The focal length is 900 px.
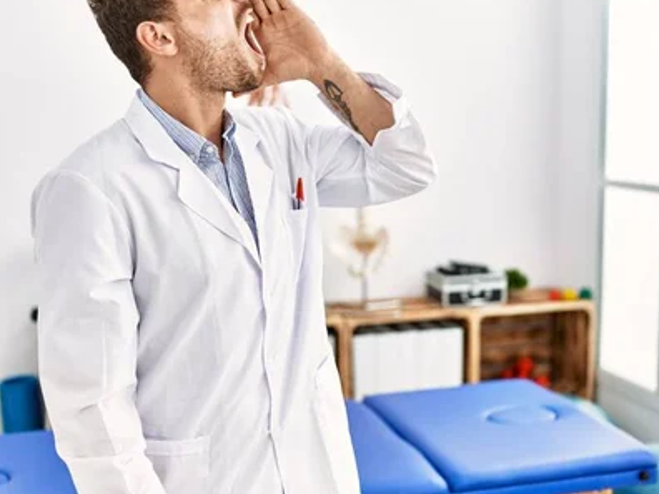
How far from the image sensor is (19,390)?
3177 millimetres

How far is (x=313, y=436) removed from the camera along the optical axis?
1.54 metres

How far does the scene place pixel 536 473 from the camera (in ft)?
6.78

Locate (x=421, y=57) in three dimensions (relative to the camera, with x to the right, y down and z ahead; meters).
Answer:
(0.37, -0.77, 3.63)

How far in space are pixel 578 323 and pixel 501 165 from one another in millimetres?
727

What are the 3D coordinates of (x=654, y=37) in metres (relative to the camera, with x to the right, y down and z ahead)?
(1.18, -0.76, 3.25)

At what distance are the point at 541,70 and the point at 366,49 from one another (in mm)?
786

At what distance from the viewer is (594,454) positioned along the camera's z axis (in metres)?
2.13

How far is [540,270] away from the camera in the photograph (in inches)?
154

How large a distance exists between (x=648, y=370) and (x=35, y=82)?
249cm

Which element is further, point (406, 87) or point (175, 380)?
point (406, 87)

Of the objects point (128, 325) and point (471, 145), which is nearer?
point (128, 325)

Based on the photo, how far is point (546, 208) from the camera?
3.89m

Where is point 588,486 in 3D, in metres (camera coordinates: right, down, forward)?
(0.61, 0.56, 2.12)

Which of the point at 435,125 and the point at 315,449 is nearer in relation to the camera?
the point at 315,449

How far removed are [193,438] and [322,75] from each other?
70 cm

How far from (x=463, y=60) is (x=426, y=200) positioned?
594mm

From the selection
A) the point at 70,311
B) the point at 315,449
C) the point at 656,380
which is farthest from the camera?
the point at 656,380

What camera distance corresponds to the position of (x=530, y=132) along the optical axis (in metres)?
3.81

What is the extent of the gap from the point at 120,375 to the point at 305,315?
0.36 meters

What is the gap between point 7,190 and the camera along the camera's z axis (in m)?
3.24

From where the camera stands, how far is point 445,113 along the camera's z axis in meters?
3.69

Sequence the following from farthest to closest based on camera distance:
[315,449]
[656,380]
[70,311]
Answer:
1. [656,380]
2. [315,449]
3. [70,311]
